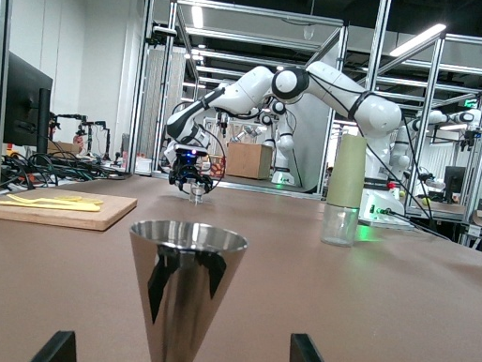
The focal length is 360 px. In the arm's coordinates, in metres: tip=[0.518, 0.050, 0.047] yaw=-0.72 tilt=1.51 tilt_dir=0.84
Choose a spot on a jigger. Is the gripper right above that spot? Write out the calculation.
Jigger: at (187, 260)
Spot straight below the gripper: (184, 340)
Offset right in the image ≈ -0.002 m
Offset up in the image ≈ -0.032 m, after correcting for the viewing angle (in raw pixels, the point is above the landing spot)
Image right, in the arm's axes = (cos(yaw), sin(yaw)) = (cos(-0.72), sin(-0.72)) = (0.752, -0.659)
Image up, in the arm's axes = (-sin(yaw), cos(yaw)) = (0.659, 0.752)
Move = offset right × image right + offset up × image up = -0.002 × (0.752, -0.659) + (-0.032) × (0.659, 0.752) = (-0.023, -0.023) m
Target = tip + move = (0.518, 0.050) + (-0.023, -0.023) = (0.495, 0.027) m
Distance to move = √((-0.023)² + (-0.023)²) = 0.033 m
Lined up (within 0.02 m)? 0.033 ≥ 0.02, so no
